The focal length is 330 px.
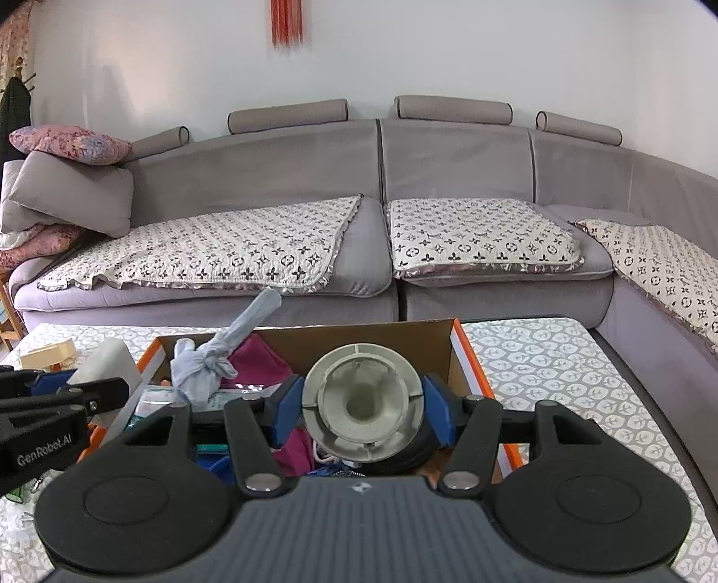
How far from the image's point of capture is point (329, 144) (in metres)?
1.058

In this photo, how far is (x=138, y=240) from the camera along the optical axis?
2.951 ft

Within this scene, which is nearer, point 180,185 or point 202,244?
point 202,244

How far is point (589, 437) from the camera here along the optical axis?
6.4 centimetres

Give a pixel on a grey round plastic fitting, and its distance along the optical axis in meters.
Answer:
(362, 402), 0.114 meters

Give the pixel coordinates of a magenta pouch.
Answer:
(265,359)

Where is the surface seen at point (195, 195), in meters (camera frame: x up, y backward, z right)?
(0.439, -1.125, -0.661)

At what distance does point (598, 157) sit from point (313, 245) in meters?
1.232

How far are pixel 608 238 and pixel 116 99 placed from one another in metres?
1.906

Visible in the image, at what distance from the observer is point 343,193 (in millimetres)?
1132

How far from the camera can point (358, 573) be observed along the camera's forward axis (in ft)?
0.117

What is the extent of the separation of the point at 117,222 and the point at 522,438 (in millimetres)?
1348

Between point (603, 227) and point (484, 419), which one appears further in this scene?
point (603, 227)

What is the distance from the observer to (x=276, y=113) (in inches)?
39.75

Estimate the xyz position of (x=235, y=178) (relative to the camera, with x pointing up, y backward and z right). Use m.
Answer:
(0.481, -1.105, -0.483)

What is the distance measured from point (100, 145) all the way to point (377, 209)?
3.231 feet

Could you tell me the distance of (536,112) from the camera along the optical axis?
104.1cm

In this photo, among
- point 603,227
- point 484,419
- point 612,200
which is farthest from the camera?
point 612,200

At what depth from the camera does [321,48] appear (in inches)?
36.75
